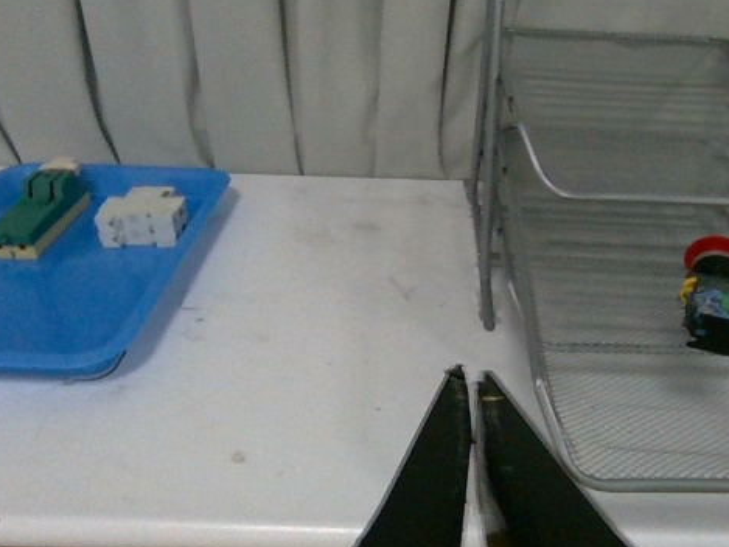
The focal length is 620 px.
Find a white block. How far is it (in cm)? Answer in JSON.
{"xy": [142, 216], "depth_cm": 58.2}
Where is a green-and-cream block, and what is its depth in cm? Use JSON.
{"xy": [39, 210], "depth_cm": 60.8}
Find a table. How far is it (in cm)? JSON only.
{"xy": [328, 372], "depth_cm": 46.7}
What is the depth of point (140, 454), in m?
0.395
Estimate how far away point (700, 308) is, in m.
0.360
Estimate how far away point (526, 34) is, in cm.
63.3
